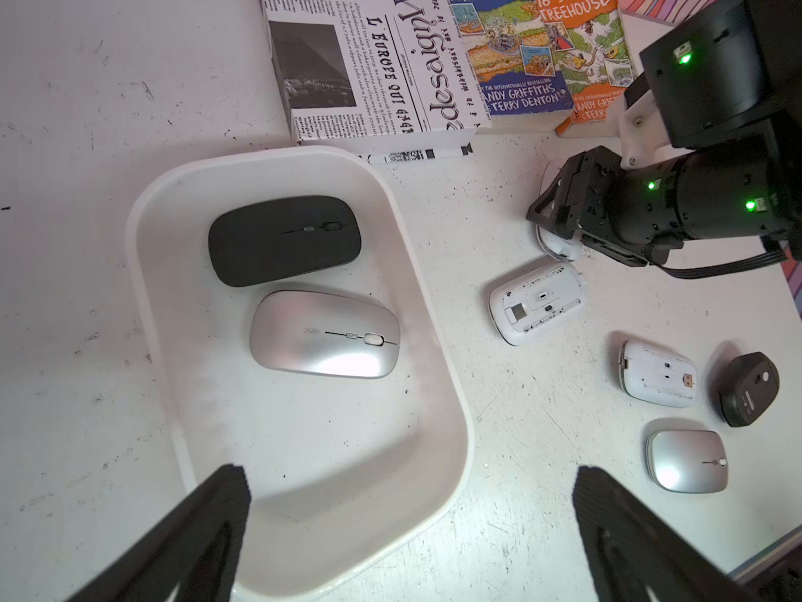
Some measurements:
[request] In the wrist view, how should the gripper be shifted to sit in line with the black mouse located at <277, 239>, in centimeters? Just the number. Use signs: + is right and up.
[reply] [-10.9, 0.8]
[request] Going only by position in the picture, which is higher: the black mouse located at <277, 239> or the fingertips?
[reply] the black mouse located at <277, 239>
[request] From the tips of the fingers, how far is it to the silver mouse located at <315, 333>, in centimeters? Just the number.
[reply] 17.1
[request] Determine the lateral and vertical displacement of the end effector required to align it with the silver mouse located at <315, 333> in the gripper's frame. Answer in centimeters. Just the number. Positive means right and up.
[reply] [-7.8, -4.6]
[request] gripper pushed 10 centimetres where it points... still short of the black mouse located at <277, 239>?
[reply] yes
